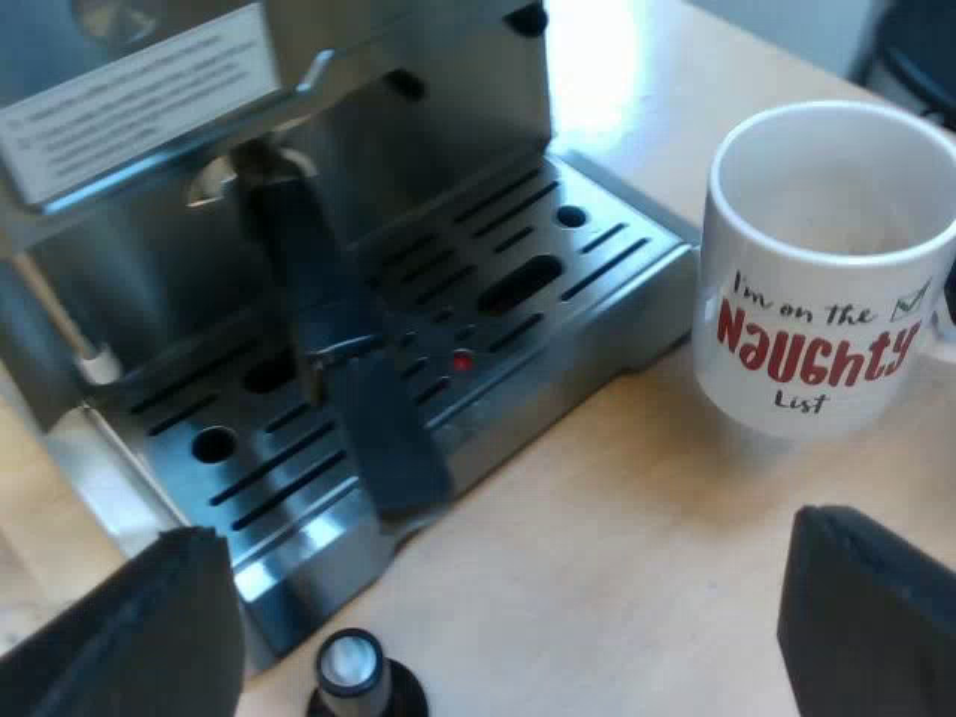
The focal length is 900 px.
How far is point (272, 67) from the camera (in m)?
0.234
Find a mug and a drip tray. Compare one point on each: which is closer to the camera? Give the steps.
Mug: at (822, 284), depth ≈ 29.2 cm
Drip tray: at (598, 262), depth ≈ 45.7 cm
Comparison: 29.2 < 45.7
Closer to the camera: mug
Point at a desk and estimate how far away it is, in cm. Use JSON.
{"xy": [628, 508], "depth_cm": 43.2}
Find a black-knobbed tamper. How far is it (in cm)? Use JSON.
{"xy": [353, 672], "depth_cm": 31.1}
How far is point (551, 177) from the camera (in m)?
0.501
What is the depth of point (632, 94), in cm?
65.0
